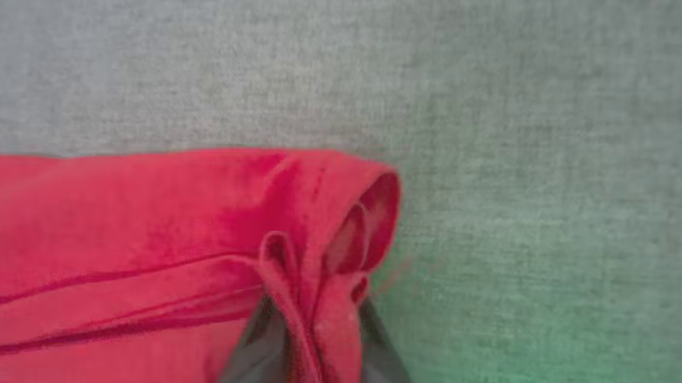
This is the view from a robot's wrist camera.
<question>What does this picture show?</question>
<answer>It shows a gripper's dark tips at a bunched end of red fabric on a grey-green woven surface.</answer>
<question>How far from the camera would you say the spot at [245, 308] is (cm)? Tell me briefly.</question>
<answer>The range from the camera to the spot at [245, 308] is 9.1 cm.</answer>
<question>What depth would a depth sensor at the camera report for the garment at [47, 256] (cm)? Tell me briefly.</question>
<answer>From the lens, the garment at [47, 256] is about 10.0 cm away.</answer>
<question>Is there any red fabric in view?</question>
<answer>Yes, there is.</answer>
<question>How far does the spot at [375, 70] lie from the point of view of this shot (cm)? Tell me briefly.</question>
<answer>The spot at [375, 70] appears at a camera distance of 10.2 cm.</answer>
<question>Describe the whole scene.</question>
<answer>A piece of red cloth with folds lies on a plain grey-green woven surface, coming in from the left. Its right end is bunched up at the dark tips of a gripper at the bottom edge. The picture is rather blurry, and the surface looks greener toward the lower right.</answer>
